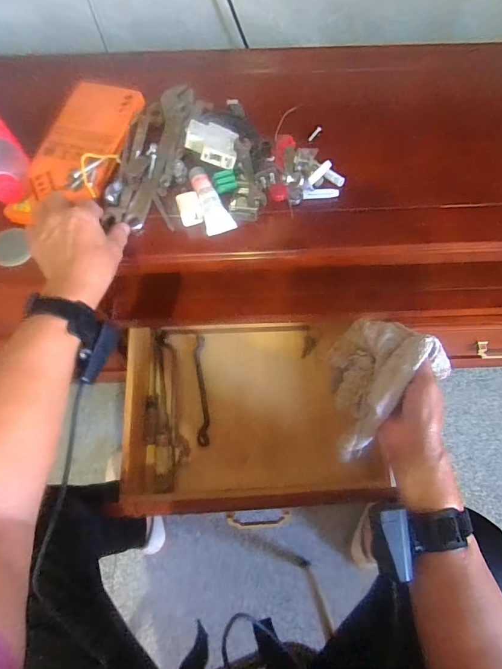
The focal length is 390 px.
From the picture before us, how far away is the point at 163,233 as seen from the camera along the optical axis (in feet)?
1.74

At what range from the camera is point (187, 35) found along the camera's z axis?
0.79 meters

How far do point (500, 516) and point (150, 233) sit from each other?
94.1cm

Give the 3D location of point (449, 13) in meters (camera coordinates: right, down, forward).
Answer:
(0.360, -0.572, 0.723)

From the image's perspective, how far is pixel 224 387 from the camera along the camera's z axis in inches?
29.91

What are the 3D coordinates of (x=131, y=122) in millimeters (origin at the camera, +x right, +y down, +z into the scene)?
(-156, -280, 563)

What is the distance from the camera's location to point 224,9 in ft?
2.45

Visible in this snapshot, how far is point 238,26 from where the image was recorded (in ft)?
2.49

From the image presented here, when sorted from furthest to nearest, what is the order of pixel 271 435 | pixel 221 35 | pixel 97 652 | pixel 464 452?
1. pixel 464 452
2. pixel 221 35
3. pixel 271 435
4. pixel 97 652

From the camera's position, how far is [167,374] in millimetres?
768

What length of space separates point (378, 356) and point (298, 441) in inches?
12.14

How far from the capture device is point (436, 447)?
380 mm

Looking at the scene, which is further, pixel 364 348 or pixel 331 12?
pixel 331 12

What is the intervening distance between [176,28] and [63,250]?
1.971 feet

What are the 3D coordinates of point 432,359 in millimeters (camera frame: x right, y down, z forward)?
(210, 31, 431)

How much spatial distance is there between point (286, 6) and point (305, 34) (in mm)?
54

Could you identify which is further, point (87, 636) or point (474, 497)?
point (474, 497)

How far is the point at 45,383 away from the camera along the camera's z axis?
0.34 meters

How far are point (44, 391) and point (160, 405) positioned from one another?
415mm

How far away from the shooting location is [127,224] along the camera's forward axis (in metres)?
0.52

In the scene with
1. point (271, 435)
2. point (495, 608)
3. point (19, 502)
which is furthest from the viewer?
point (271, 435)

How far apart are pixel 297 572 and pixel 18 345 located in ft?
2.41

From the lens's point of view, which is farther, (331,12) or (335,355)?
(331,12)
